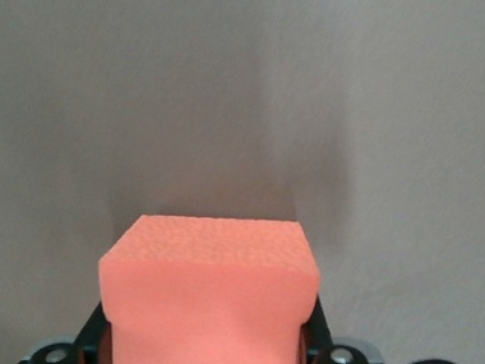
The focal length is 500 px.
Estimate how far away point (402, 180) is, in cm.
18.8
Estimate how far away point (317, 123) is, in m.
0.189
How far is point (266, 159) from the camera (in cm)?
18.9
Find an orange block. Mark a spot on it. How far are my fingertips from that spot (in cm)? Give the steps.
Where the fingertips would meet: pixel (211, 330), depth ≈ 16.4 cm
Orange block: pixel (208, 298), depth ≈ 12.6 cm
Ahead = object depth - fingertip depth = 12.6 - 16.4 = -3.8 cm
Right of the fingertips ≈ 0.2 cm
Down from the fingertips ≈ -2.3 cm
Straight-line distance = √(ahead² + right² + down²) = √((-3.8)² + 0.2² + (-2.3)²) = 4.4 cm
